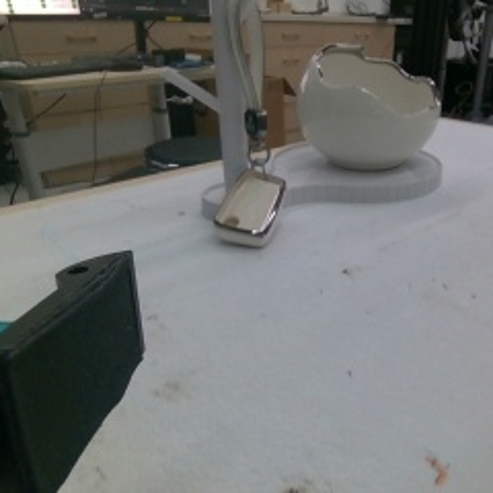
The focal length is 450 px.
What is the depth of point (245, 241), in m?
0.30
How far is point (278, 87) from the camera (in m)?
2.34
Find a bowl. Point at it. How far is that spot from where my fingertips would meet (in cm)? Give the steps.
Where the fingertips would meet: at (346, 276), depth ≈ 11.4 cm
Bowl: at (368, 103), depth ≈ 36.8 cm
Ahead = object depth - fingertip depth = 36.8 - 11.4 = 25.4 cm
Right of the fingertips ≈ 4.0 cm
Down from the fingertips ≈ -12.5 cm
Total distance = √(ahead² + right² + down²) = √(25.4² + 4.0² + (-12.5)²) = 28.6 cm
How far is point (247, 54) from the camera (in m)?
0.31
